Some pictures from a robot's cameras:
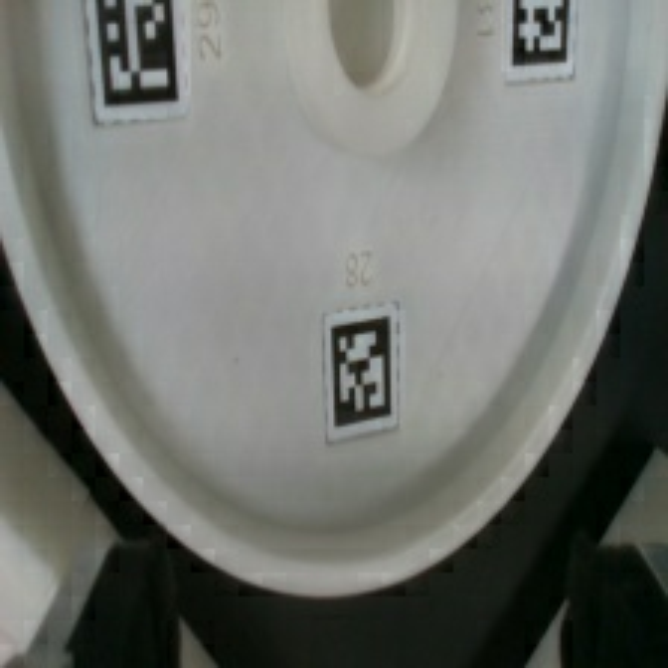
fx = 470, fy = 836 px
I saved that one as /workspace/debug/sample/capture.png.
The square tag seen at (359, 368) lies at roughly 15.4 cm from the camera.
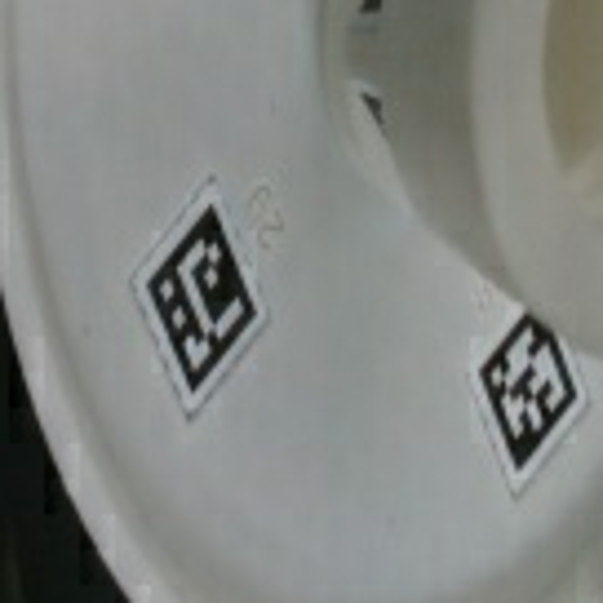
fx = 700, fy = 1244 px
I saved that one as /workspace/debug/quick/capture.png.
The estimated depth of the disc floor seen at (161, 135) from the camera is 17.2 cm.
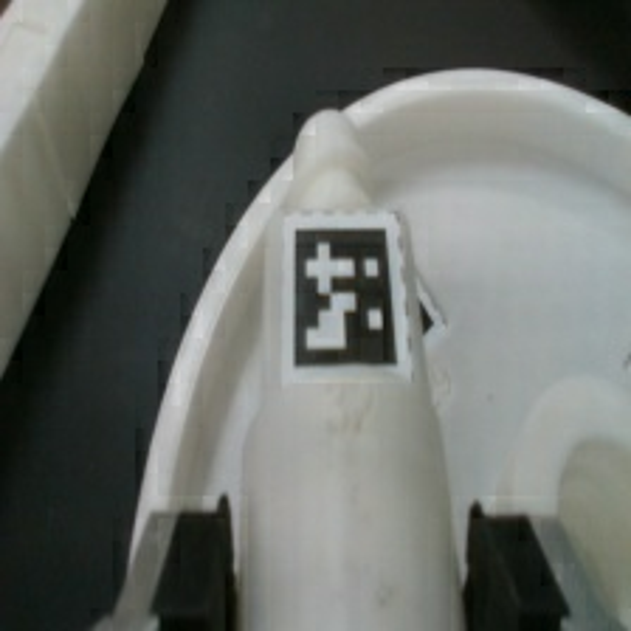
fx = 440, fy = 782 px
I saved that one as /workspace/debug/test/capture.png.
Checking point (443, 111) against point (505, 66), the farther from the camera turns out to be point (505, 66).
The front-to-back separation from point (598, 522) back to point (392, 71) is 7.6 cm.
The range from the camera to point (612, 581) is 11.2 cm.
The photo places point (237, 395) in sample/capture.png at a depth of 14.8 cm.
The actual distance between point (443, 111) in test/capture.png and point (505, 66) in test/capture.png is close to 4.8 cm.
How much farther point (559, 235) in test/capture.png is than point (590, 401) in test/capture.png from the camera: 5.1 cm.
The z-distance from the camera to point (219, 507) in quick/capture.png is 18.6 cm.
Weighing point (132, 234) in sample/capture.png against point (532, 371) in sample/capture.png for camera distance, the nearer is point (132, 234) in sample/capture.png.
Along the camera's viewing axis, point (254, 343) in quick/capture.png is 18.3 cm out.
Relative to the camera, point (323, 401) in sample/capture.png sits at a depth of 15.3 cm.
